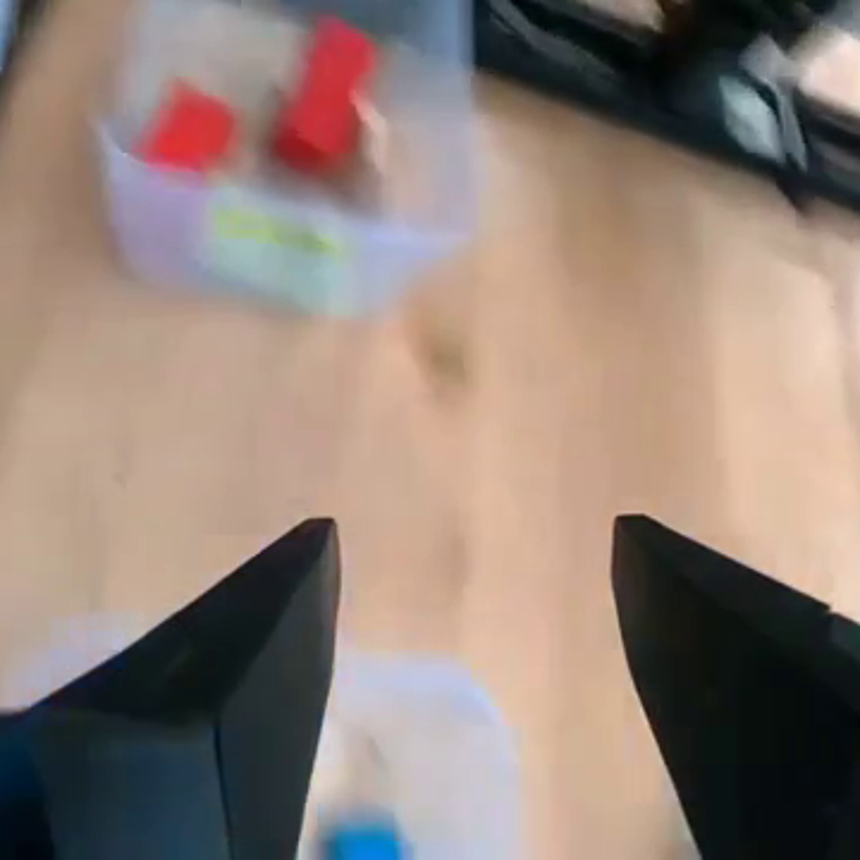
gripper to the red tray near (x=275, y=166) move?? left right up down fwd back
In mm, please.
left 66 mm; up 43 mm; forward 286 mm
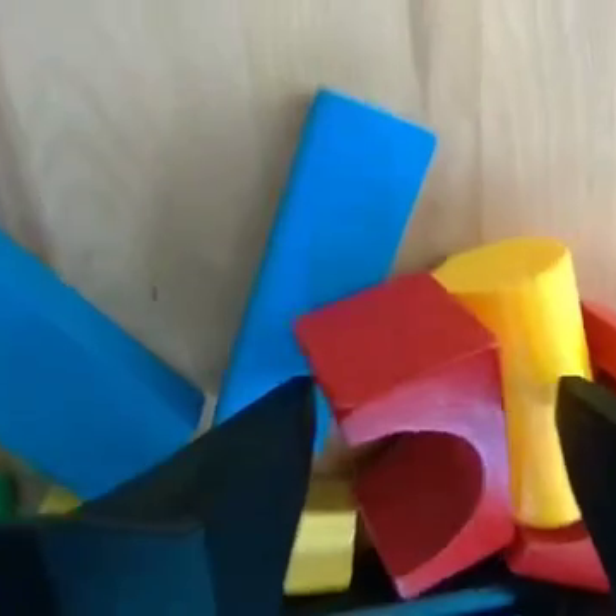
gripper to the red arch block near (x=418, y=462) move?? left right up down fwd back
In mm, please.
left 4 mm; down 24 mm; forward 13 mm
